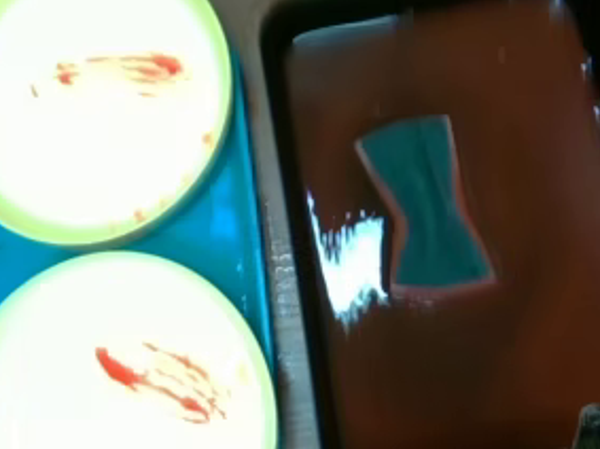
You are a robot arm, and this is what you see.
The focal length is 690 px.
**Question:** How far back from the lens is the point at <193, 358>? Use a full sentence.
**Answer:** By my estimate, the point at <193, 358> is 38.1 cm from the camera.

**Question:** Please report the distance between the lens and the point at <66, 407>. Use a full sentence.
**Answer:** The distance from the camera to the point at <66, 407> comes out to 38.4 cm.

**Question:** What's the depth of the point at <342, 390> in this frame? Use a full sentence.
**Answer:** The z-distance from the camera to the point at <342, 390> is 37.5 cm.

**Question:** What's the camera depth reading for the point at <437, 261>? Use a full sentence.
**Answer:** The point at <437, 261> appears at a camera distance of 37.7 cm.

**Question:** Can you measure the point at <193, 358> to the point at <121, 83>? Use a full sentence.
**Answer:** Measured point to point, the point at <193, 358> and the point at <121, 83> are 17.2 cm apart.

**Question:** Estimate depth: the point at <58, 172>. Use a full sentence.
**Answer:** Relative to the camera, the point at <58, 172> sits at a depth of 41.1 cm.

